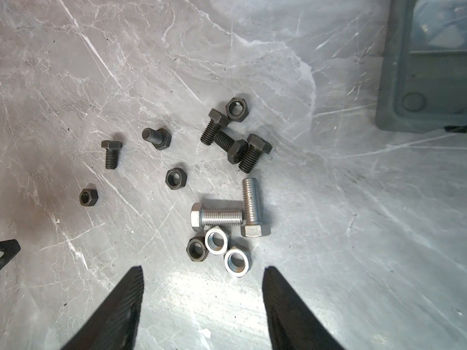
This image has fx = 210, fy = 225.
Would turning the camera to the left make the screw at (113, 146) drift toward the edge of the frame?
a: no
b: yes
a: no
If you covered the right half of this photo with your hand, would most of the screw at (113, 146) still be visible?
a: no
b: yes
b: yes
